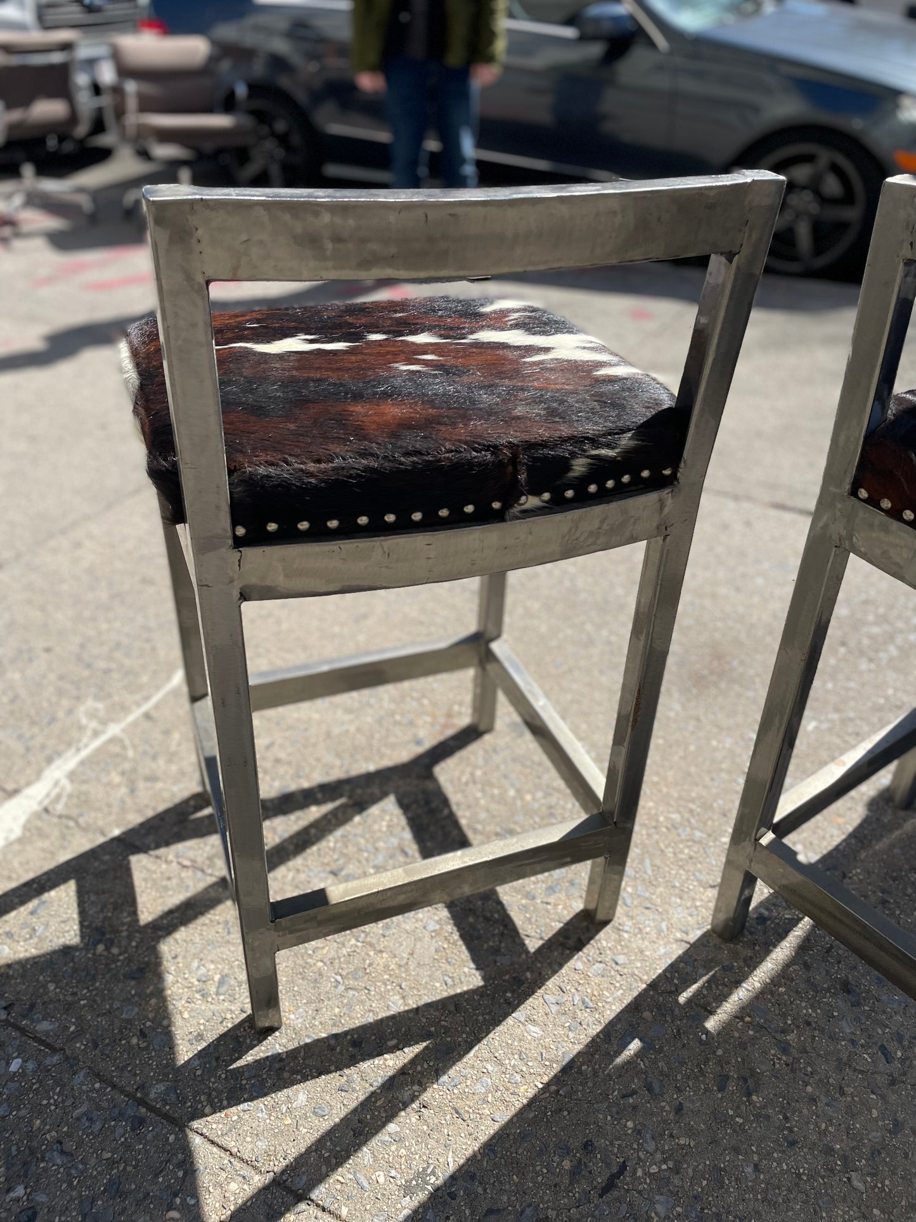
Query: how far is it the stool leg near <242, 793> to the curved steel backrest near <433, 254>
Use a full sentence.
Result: The stool leg near <242, 793> and the curved steel backrest near <433, 254> sit about 0.54 metres from each other.
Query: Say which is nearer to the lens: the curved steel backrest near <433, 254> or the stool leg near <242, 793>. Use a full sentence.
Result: When the curved steel backrest near <433, 254> and the stool leg near <242, 793> are compared by distance to the camera, the closer is the curved steel backrest.
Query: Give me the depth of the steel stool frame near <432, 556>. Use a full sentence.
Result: The steel stool frame near <432, 556> is at a depth of 1.33 metres.
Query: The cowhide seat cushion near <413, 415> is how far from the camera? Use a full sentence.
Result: The scene depth at the cowhide seat cushion near <413, 415> is 1.36 metres.
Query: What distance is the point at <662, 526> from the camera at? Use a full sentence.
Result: The distance from the camera to the point at <662, 526> is 1.43 metres.
